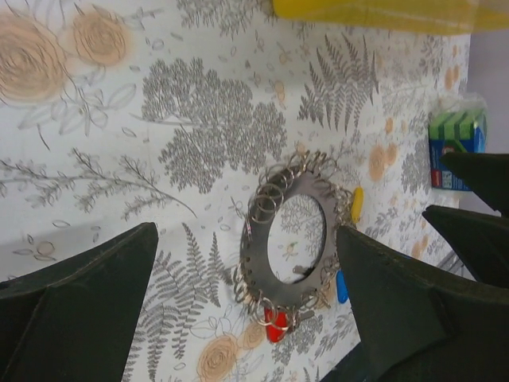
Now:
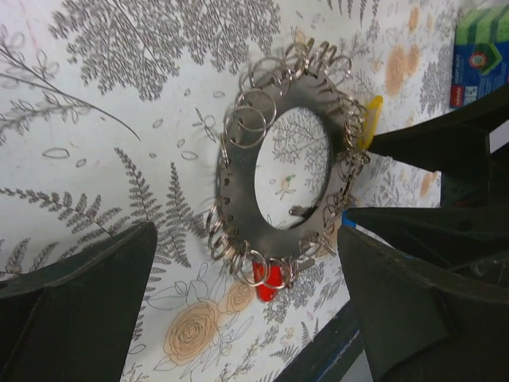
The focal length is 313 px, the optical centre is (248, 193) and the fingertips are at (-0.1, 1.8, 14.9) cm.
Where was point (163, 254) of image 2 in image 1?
[203, 295]
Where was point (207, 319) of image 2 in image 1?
[228, 351]
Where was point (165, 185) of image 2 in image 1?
[209, 246]
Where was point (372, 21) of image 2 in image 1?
[355, 131]
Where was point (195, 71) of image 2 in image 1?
[232, 174]
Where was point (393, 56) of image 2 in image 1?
[374, 152]
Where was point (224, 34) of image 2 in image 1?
[250, 151]
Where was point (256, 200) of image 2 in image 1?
[268, 260]
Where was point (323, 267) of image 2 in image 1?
[322, 319]
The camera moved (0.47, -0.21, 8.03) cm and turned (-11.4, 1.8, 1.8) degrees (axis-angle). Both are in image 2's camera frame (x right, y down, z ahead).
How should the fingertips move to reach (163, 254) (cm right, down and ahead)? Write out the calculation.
Same point in image 1: (203, 295)
Lens distortion: small
Without the rotation = (203, 295) rotated by (11.4, -1.8, -1.8) degrees = (197, 231)
Disparity in x = 197 − 163 = 34 px
Pixels from centre = 197 − 248 = -51 px
Depth = (focal length × move right − pixels from centre × move ahead) ÷ disparity = (313 × 0.47 − (-51) × 8.03) ÷ 34 = (147.11 − (-409.53)) ÷ 34 = 556.64 ÷ 34 = 16.4 cm
Right of the camera = (x − centre x) × depth ÷ focal length = (163 − 248) × 16.4 ÷ 313 = -4.5 cm
Down from the camera = (y − centre y) × depth ÷ focal length = (254 − 193) × 16.4 ÷ 313 = 3.2 cm
Offset = (right, down, depth) − fingertips = (-4.5, 3.2, 16.4) − (-0.1, 1.8, 14.9) = (-4.4, 1.4, 1.5) cm
Between the fingers? no
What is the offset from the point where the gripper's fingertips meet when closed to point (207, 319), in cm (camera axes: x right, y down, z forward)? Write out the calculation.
Same point in image 1: (228, 351)
Lens distortion: small
Without the rotation = (228, 351) rotated by (11.4, -1.8, -1.8) degrees = (224, 280)
Disparity in y = 280 − 319 = -39 px
Pixels from centre = 280 − 193 = 87 px
Depth = (focal length × move down − pixels from centre × move ahead) ÷ disparity = (313 × (-0.21) − 87 × 8.03) ÷ (-39) = (-65.73 − 698.61) ÷ (-39) = -764.34 ÷ (-39) = 19.6 cm
Right of the camera = (x − centre x) × depth ÷ focal length = (207 − 248) × 19.6 ÷ 313 = -2.6 cm
Down from the camera = (y − centre y) × depth ÷ focal length = (319 − 193) × 19.6 ÷ 313 = 7.9 cm
Offset = (right, down, depth) − fingertips = (-2.6, 7.9, 19.6) − (-0.1, 1.8, 14.9) = (-2.5, 6.1, 4.7) cm
Between the fingers? no
